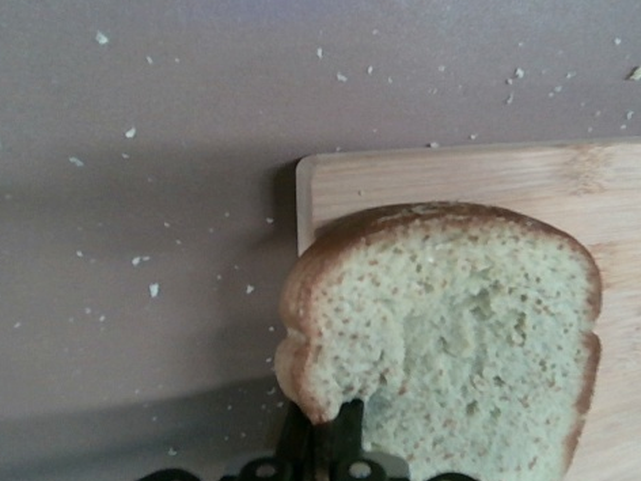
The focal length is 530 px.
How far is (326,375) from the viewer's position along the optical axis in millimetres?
143

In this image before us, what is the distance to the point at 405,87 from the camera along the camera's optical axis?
16.2cm

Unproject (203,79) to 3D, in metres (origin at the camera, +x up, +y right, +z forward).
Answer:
(0.044, -0.032, 0.146)

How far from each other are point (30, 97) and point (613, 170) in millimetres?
179

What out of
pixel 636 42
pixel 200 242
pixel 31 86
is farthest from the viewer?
pixel 636 42

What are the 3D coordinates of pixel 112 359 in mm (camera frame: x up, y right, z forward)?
(-35, -61, 159)

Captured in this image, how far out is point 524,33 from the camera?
0.552 ft

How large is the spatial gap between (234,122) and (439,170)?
0.062 meters

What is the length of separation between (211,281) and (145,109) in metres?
0.052

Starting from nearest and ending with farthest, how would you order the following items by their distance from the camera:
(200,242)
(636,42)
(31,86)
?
1. (31,86)
2. (200,242)
3. (636,42)

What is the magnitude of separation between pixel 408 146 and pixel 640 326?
0.124 m

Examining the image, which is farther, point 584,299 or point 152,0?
point 584,299

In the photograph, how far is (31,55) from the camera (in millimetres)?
133

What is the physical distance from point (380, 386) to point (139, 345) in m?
0.073

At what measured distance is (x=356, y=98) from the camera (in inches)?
6.25

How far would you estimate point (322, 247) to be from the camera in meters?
0.145

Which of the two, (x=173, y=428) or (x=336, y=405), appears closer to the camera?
(x=336, y=405)

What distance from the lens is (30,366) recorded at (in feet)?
0.503

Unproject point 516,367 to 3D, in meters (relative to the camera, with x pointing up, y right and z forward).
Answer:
(-0.040, 0.062, 0.160)

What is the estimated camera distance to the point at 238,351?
0.557 feet

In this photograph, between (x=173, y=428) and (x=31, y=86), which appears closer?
(x=31, y=86)

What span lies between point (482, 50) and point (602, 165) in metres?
0.058

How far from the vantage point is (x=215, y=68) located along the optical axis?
0.146m
